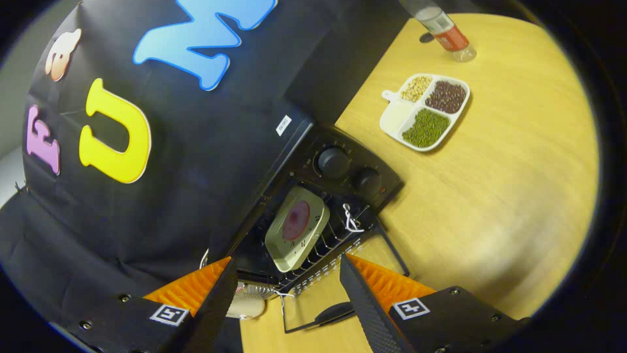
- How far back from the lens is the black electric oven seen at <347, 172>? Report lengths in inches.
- ~10.2 inches
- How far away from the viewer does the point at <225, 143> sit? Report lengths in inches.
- ~19.3 inches
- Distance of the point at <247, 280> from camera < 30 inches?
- yes
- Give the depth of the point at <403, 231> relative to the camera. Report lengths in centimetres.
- ~27.7 centimetres
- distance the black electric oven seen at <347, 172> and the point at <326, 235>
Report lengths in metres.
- ~0.125 metres
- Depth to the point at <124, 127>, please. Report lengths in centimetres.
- ~36.6 centimetres
